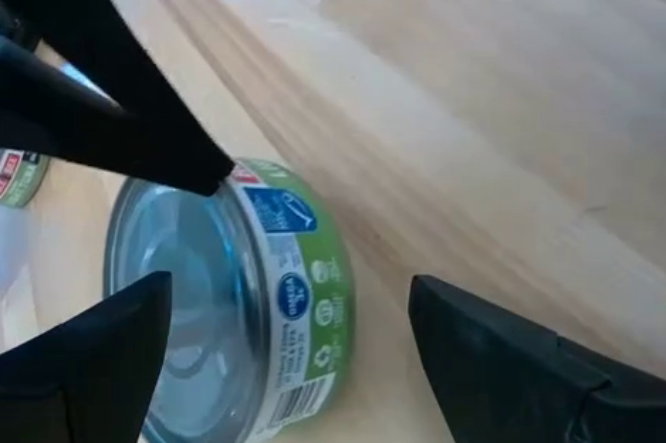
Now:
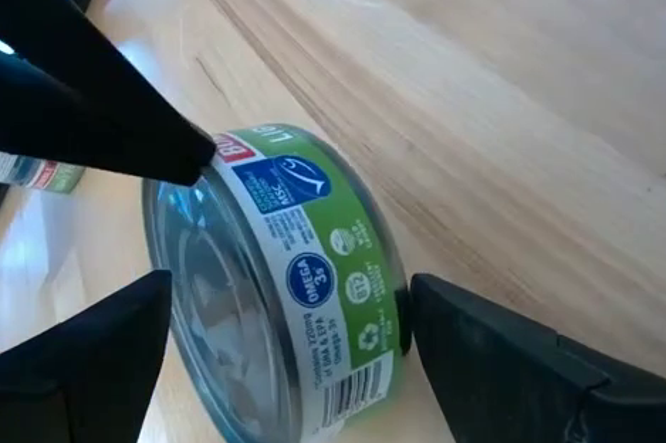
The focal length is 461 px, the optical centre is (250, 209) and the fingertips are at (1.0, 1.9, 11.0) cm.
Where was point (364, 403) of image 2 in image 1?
[299, 415]
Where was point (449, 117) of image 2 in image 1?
[397, 143]
